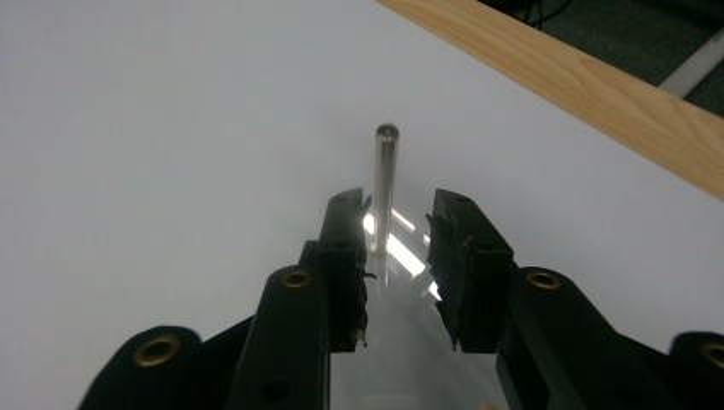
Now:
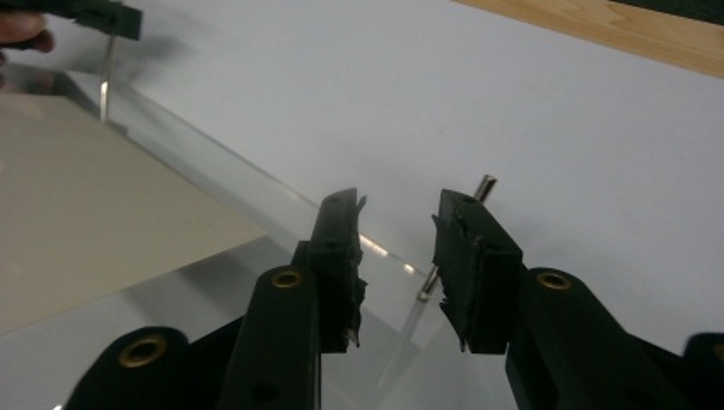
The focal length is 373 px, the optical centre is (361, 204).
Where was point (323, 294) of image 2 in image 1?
on the gripper
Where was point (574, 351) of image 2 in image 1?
on the gripper
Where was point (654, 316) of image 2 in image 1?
out of view
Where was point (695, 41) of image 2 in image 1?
out of view
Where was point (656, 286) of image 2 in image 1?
out of view
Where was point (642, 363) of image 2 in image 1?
on the gripper
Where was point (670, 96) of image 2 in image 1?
out of view
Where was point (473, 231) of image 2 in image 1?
on the gripper
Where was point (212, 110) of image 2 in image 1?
out of view
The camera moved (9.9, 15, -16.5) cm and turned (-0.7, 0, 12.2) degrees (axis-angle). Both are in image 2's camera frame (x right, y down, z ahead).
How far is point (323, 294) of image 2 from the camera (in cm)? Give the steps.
Same point in image 1: it moves with the camera, so can't triangulate
Depth by eye ~ 7.6 cm
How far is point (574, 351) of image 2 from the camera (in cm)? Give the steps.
Same point in image 1: it moves with the camera, so can't triangulate
Depth by eye ~ 5.4 cm
